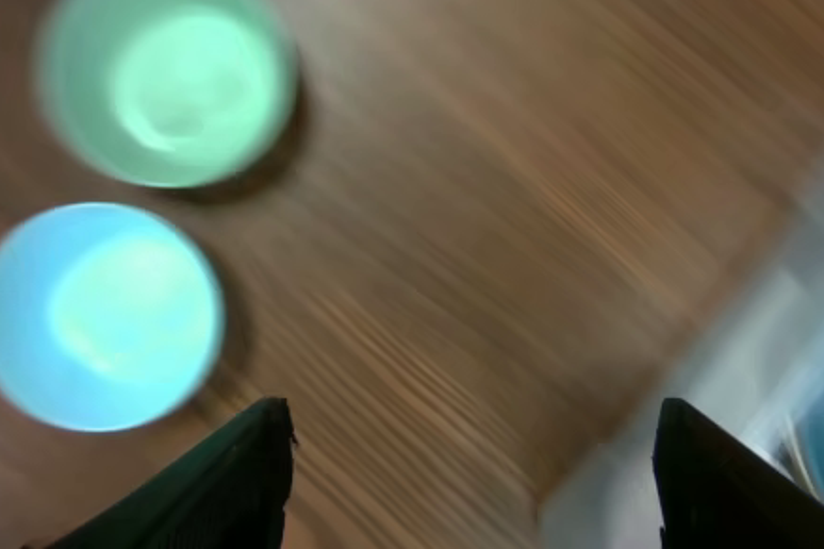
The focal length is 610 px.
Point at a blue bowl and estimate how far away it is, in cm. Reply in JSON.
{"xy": [97, 323], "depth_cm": 35.4}
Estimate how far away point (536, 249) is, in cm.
38.2
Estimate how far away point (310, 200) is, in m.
0.367
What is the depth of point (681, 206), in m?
0.392
